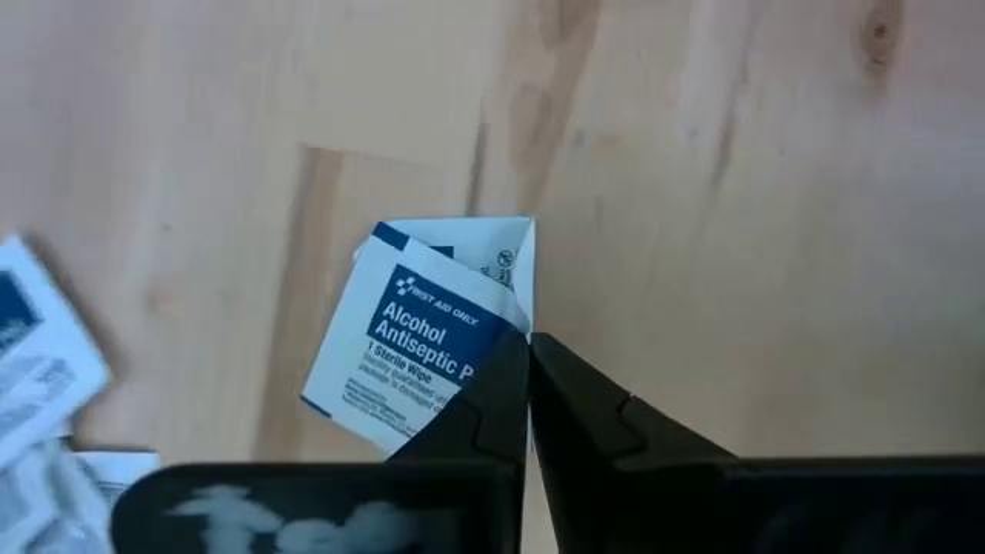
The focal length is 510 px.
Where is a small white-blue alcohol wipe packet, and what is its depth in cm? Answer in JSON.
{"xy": [425, 314], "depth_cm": 11.8}
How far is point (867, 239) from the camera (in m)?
0.110
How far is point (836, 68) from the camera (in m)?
0.110
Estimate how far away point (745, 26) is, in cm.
11.3
